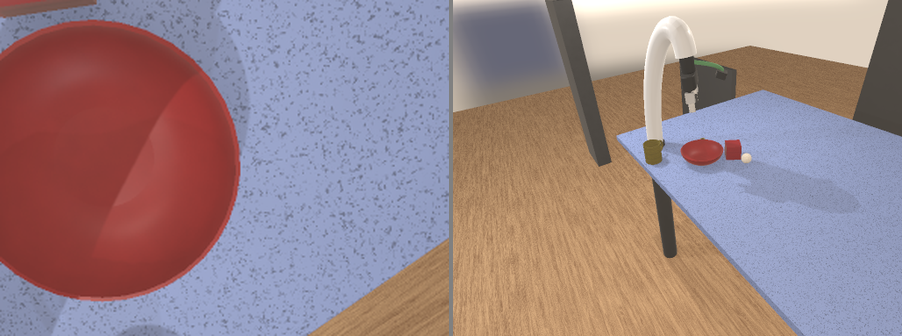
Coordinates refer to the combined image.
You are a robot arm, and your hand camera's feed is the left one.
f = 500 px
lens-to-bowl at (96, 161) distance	359 mm
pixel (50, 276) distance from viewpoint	335 mm
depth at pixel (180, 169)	365 mm
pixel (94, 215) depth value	367 mm
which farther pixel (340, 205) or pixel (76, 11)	pixel (340, 205)
